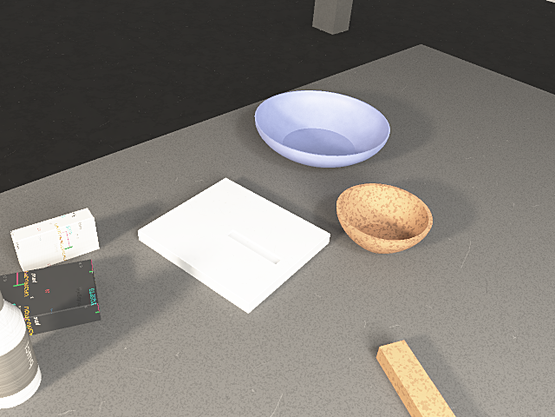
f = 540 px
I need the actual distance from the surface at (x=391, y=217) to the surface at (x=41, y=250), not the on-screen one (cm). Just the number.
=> 41
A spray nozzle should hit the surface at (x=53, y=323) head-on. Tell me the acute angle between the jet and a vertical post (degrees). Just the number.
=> 90
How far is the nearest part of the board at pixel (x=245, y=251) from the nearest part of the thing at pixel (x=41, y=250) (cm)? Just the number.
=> 4
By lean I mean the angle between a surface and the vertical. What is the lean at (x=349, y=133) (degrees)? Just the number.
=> 61
